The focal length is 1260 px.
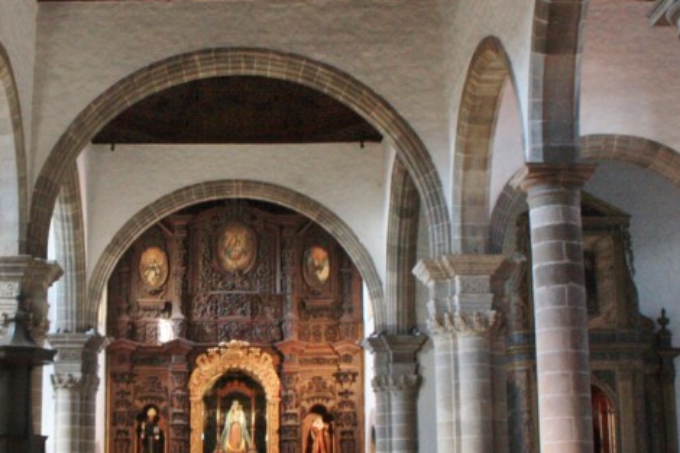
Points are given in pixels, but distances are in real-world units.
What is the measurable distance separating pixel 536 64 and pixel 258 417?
18.0m

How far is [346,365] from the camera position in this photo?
30.4m

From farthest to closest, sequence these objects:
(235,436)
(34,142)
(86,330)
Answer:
(235,436) → (86,330) → (34,142)

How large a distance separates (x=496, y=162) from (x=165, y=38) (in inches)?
227

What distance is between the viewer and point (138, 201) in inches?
1013

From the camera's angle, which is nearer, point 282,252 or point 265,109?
point 265,109

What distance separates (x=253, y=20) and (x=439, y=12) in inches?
111

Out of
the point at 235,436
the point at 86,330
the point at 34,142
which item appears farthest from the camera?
the point at 235,436

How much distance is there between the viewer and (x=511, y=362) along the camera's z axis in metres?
25.9

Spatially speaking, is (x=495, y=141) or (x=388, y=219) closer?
(x=495, y=141)

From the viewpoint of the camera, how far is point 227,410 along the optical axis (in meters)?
30.3

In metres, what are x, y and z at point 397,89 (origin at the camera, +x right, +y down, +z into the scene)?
(0.84, -2.06, 19.13)

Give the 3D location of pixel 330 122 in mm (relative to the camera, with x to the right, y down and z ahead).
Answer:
(-202, -2077, 25295)

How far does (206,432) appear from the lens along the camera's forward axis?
3006 centimetres

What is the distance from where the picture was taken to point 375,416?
25.8 meters

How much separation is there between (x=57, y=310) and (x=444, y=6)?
10.2 metres

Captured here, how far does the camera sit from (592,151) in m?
19.9

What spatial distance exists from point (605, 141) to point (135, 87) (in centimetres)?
723

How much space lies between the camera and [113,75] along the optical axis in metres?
18.9

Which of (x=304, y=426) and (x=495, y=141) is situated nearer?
(x=495, y=141)

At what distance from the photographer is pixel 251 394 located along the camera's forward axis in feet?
99.7

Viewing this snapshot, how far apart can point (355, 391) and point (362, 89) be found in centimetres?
1272

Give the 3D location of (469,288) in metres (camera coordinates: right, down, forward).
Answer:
(1.83, 0.89, 18.23)
